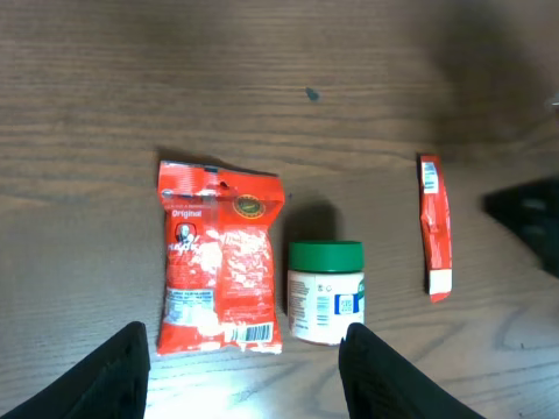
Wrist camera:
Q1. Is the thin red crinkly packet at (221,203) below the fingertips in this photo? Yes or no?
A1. No

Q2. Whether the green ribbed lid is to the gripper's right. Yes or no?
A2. Yes

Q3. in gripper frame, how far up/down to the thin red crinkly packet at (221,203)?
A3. 2.6 in down

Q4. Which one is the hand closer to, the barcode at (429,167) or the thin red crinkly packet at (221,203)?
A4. The thin red crinkly packet

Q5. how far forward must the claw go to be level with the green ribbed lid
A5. 7.7 in

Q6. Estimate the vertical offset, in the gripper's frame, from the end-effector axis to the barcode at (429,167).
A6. 2.6 in down

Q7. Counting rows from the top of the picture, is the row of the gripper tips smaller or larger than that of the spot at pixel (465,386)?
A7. Smaller

